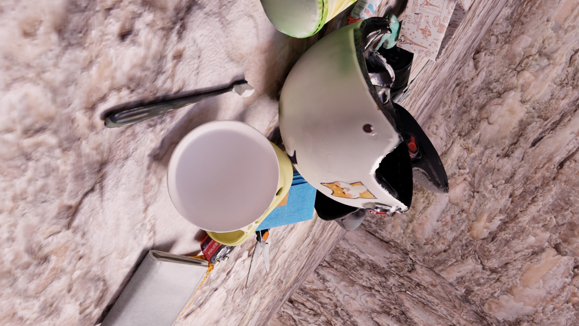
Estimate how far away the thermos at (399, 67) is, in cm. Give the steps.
Opposite edges: (381, 46), (396, 96)
True size across the line of sight ~ 11.2 cm
Size in pixels = sqrt((396 - 381)**2 + (96 - 46)**2) = 52 px
Focal length ~ 420 px
Distance from the camera = focal length * true size / size in pixels = 420 * 11.2 / 52 = 90.5 cm
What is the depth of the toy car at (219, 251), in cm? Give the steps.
Opposite edges: (200, 245), (228, 257)
True size across the line of sight ~ 5.1 cm
Size in pixels = sqrt((228 - 200)**2 + (257 - 245)**2) = 30 px
Distance from the camera = focal length * true size / size in pixels = 420 * 5.1 / 30 = 71.4 cm
